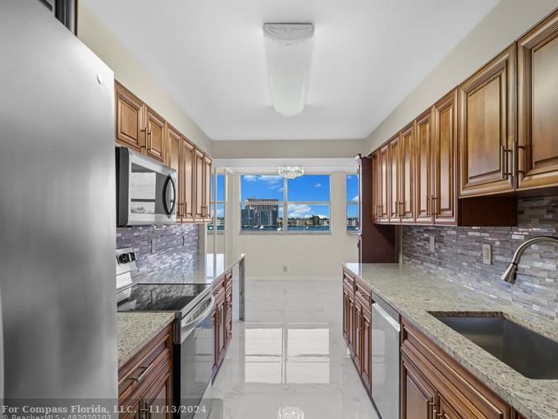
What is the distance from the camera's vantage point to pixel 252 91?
2.98m

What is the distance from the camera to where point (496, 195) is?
1.65 meters

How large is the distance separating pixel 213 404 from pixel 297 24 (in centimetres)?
266

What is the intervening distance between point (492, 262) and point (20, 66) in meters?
2.35

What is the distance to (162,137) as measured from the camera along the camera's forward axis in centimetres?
261

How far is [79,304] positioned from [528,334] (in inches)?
70.9

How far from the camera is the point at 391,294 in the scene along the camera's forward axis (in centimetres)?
206

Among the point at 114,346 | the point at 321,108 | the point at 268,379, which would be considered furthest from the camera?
the point at 321,108

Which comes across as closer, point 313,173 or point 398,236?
point 398,236

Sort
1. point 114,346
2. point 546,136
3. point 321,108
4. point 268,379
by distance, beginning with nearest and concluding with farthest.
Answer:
1. point 114,346
2. point 546,136
3. point 268,379
4. point 321,108

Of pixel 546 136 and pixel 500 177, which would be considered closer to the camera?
pixel 546 136

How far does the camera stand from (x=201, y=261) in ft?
12.2

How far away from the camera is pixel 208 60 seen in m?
2.37

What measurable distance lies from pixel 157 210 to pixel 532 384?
200 centimetres

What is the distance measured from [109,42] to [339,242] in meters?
5.99

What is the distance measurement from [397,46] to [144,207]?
1.94 meters

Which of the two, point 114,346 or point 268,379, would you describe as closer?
point 114,346

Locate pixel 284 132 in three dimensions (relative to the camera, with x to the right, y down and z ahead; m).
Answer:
(0.08, -1.04, 4.38)

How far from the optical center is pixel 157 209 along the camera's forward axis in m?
2.10

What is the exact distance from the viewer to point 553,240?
50.8 inches

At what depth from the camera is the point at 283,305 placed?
5142mm

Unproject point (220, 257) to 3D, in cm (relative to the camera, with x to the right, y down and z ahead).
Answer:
(-76, 62, 416)

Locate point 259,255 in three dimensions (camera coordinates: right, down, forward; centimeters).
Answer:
(-43, 105, 723)
